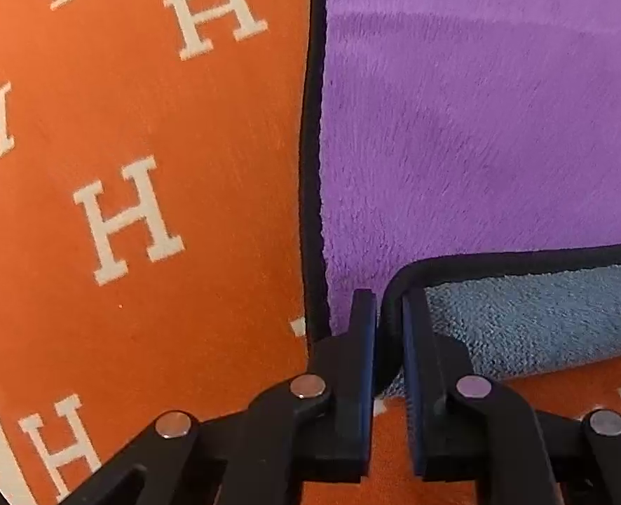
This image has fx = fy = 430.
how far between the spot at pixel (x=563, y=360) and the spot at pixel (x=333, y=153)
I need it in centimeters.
12 cm

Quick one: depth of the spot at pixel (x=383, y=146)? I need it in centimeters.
17 cm

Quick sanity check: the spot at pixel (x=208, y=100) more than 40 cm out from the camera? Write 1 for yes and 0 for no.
0

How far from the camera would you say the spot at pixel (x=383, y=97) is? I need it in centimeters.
17 cm

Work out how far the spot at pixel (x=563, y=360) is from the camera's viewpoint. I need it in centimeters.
13 cm

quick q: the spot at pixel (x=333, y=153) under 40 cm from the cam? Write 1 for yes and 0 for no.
1

